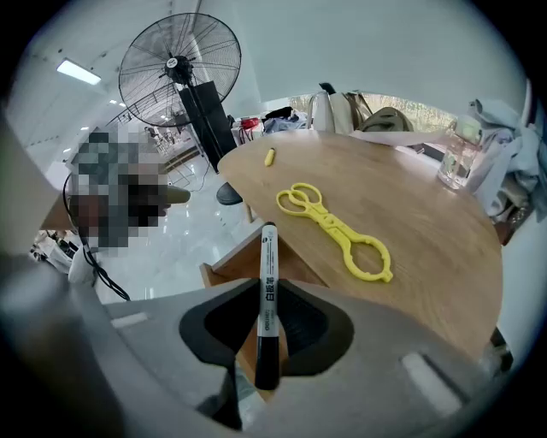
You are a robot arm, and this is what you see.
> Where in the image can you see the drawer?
<228, 257>
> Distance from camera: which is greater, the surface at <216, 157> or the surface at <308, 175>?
surface at <216, 157>
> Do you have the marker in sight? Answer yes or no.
Yes.
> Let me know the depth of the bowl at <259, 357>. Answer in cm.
No bowl visible.
